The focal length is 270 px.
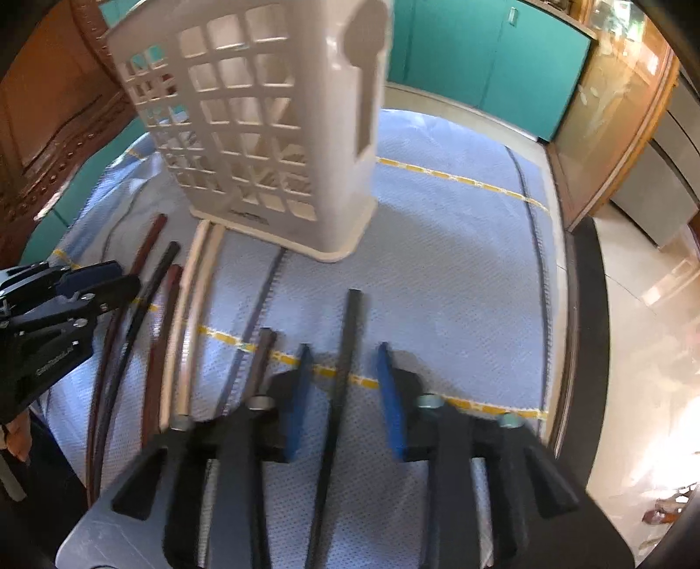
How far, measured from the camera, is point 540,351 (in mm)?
115

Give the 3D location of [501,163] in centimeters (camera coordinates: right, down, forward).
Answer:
(13.1, -10.2, 18.2)

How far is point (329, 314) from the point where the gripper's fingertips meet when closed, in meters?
0.024

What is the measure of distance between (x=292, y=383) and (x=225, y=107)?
0.107m

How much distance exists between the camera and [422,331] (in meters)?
0.126

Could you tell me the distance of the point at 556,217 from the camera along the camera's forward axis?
2.518 feet

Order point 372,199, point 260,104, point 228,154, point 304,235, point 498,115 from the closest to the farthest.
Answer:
point 260,104 → point 228,154 → point 304,235 → point 372,199 → point 498,115

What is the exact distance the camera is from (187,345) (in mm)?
122

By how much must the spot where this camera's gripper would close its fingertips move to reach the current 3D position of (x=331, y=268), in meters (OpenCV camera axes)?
(-0.009, -0.045, 0.016)

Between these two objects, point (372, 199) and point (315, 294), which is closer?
point (315, 294)

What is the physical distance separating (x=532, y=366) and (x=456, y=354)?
0.046m

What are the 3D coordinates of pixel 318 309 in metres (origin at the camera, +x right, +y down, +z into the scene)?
(-0.014, 0.012, 0.134)

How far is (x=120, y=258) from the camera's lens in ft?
0.485

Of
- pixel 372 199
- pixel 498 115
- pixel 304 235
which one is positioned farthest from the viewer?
pixel 498 115

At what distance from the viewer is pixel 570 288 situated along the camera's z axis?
2.084 ft

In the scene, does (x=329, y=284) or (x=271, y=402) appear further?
(x=329, y=284)

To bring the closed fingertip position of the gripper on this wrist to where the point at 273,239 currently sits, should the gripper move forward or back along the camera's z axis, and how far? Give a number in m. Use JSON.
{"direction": "forward", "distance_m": 0.021}

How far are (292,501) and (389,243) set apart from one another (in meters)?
0.144

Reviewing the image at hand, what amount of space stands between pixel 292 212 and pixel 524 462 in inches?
5.20

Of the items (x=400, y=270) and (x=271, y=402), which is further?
(x=400, y=270)

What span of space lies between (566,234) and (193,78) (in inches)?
43.34

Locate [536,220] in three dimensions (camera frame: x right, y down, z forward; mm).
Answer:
(137, -46, 155)

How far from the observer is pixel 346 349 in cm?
12.3

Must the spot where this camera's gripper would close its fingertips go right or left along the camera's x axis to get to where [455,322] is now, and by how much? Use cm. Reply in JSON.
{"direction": "right", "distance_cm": 5.4}

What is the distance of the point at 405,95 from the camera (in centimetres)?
109.2

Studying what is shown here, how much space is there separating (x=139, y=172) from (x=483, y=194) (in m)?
0.308

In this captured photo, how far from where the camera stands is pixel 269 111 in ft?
0.255
